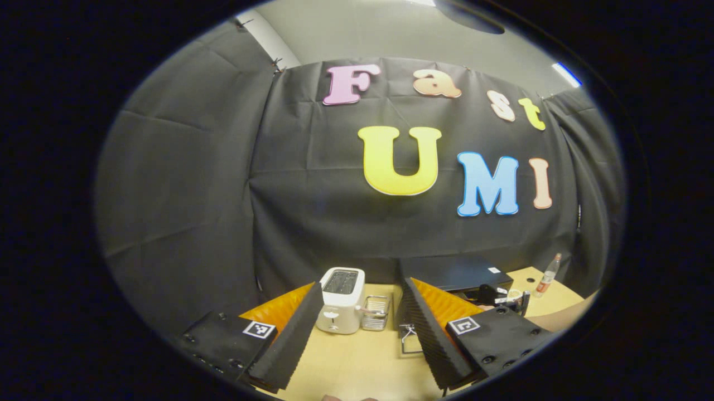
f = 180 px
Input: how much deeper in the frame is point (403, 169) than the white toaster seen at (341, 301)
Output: About 12.7 inches further away.
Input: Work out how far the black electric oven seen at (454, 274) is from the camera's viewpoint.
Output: I'd say 16.8 inches.
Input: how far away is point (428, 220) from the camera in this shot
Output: Roughly 26.8 inches from the viewpoint.
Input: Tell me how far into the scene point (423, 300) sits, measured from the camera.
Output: Close to 4.0 inches.
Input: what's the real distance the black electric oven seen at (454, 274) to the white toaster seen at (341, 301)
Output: Straight line: 13.0 inches.
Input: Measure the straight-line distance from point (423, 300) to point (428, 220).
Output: Looks like 24.8 inches.
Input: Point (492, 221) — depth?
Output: 24.9 inches or so.
